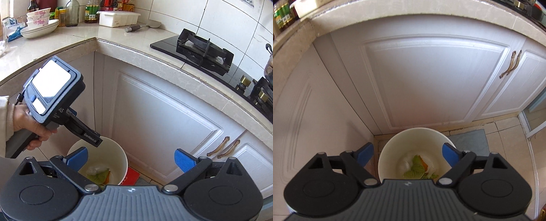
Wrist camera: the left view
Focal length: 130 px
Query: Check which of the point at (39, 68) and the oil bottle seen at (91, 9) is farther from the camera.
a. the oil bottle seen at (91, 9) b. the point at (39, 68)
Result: a.
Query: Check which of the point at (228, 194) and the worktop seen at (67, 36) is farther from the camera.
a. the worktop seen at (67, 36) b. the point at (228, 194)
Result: a.
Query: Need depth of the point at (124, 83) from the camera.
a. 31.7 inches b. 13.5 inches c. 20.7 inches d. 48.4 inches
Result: c.
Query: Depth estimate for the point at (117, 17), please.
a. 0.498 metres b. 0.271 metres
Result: a.
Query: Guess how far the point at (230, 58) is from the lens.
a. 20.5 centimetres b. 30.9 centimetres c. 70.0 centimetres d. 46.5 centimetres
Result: d.
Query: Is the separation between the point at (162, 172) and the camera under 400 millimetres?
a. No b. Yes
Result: a.
